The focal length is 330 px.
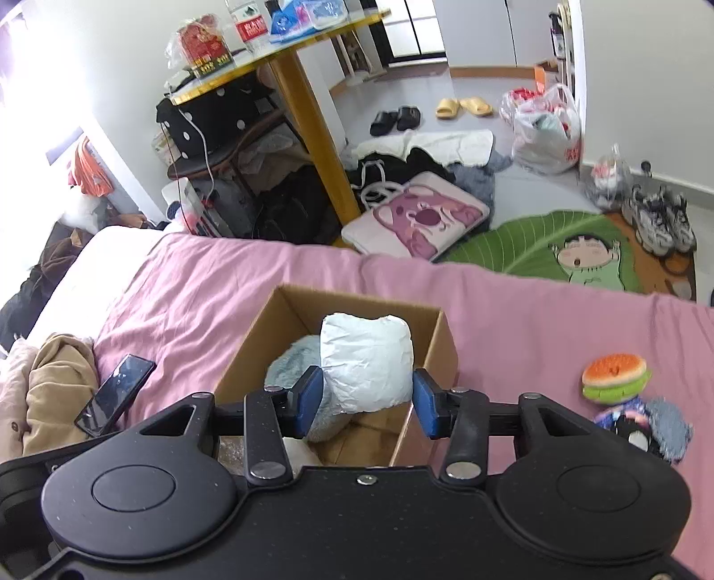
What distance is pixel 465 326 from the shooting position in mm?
304

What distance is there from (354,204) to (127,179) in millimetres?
1037

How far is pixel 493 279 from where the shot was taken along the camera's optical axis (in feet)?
1.06

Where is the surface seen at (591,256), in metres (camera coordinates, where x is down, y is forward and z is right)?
(-0.108, 0.792, 0.647)

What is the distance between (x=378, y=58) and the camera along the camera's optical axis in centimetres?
234.6

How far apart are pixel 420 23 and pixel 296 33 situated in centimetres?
235.8

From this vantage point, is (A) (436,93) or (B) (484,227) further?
(A) (436,93)

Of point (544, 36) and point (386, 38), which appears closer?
point (544, 36)

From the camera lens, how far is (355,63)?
2331mm

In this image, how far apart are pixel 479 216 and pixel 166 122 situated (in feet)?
3.83

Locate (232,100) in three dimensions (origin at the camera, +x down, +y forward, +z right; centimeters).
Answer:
(-69.6, 96.8, -48.1)

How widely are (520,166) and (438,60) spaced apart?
176.6 centimetres

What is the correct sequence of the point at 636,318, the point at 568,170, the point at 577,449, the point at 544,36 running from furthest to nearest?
the point at 544,36
the point at 568,170
the point at 636,318
the point at 577,449

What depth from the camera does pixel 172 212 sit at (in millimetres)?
1048

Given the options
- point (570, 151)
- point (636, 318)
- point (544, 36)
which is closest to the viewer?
point (636, 318)

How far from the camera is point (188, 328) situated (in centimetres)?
42.5

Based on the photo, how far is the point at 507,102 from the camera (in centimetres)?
120.5

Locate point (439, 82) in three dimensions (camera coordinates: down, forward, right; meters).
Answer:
(-1.445, 1.890, 0.497)

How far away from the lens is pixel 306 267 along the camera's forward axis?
409 millimetres

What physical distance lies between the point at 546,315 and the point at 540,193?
916 mm

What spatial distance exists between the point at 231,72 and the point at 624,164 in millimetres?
1109

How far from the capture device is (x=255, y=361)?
0.867 ft

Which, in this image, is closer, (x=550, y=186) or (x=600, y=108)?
(x=600, y=108)
